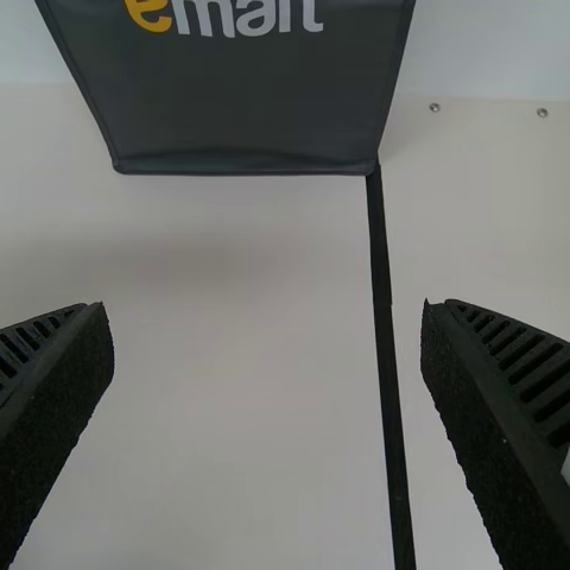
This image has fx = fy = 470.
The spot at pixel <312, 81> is 0.135 m above the table.
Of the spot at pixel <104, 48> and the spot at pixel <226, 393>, the spot at pixel <104, 48> is higher.
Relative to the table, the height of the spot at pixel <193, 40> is 0.179 m.
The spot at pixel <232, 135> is 0.064 m above the table.
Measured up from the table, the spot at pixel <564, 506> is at 0.366 m.
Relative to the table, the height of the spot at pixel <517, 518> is 0.355 m.
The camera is 0.430 m above the table.
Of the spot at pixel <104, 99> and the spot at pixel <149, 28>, the spot at pixel <149, 28> is higher.
